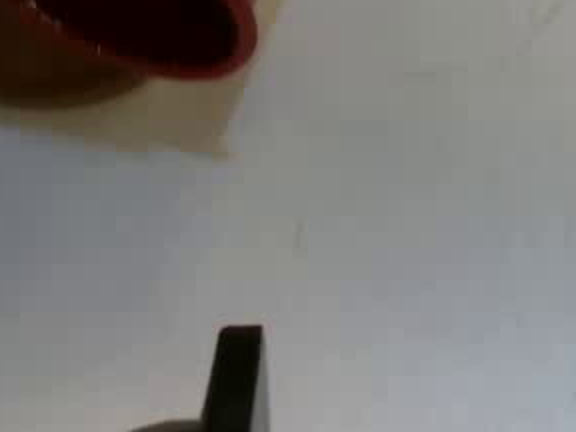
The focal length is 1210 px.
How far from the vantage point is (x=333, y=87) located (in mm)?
428

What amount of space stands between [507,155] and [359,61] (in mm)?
63

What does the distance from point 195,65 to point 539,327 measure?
141 millimetres

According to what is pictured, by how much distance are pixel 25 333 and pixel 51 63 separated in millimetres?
95

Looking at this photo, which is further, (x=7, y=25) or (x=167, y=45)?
(x=7, y=25)

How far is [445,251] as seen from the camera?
40.8cm

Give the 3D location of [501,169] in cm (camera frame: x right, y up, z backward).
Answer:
(7.3, 1.6, -41.5)

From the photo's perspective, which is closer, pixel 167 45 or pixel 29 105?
pixel 167 45

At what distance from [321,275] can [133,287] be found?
64 millimetres

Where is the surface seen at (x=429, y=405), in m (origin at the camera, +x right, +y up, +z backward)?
(0.045, -0.061, -0.393)

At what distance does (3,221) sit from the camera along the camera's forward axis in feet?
1.383

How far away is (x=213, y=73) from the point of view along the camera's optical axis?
1.234 ft

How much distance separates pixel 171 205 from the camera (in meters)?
0.419

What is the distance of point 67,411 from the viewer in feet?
1.314

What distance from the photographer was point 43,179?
0.425 meters

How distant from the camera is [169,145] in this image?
0.426 meters

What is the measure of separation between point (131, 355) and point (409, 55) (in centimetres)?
14.3

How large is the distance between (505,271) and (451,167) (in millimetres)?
41

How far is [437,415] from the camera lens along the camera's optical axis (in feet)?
1.286

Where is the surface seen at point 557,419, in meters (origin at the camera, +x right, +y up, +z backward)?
(0.086, -0.065, -0.389)
